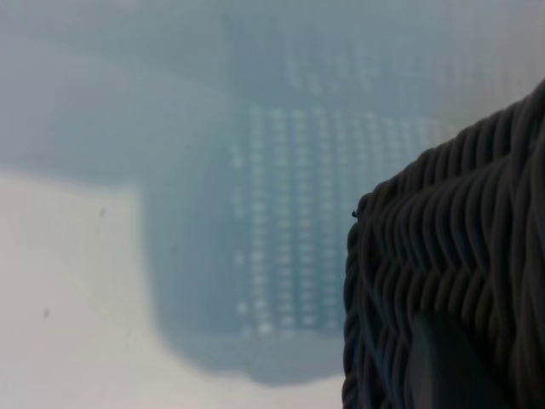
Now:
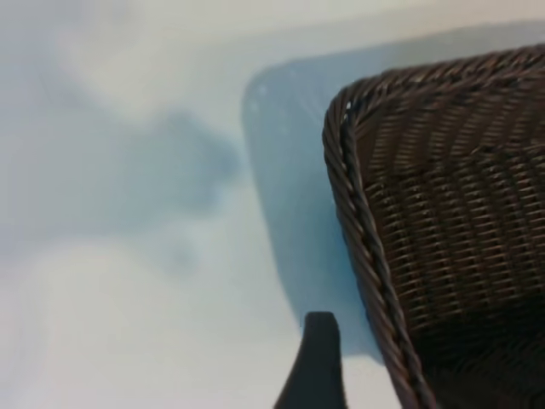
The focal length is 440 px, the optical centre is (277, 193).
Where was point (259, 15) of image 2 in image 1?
out of view
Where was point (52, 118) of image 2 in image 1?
out of view
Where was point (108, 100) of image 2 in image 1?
out of view
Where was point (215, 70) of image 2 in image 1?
out of view
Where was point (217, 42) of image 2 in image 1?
out of view
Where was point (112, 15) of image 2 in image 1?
out of view
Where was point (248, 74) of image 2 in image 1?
out of view
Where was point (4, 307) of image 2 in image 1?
out of view
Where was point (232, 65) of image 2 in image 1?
out of view
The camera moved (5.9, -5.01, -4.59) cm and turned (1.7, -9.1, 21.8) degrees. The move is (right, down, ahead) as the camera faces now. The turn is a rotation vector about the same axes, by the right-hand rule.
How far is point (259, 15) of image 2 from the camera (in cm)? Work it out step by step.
Same point in image 1: out of view, so can't triangulate
Depth ≈ 29.7 cm
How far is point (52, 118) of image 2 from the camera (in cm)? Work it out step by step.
Same point in image 1: out of view, so can't triangulate
Depth ≈ 26.3 cm
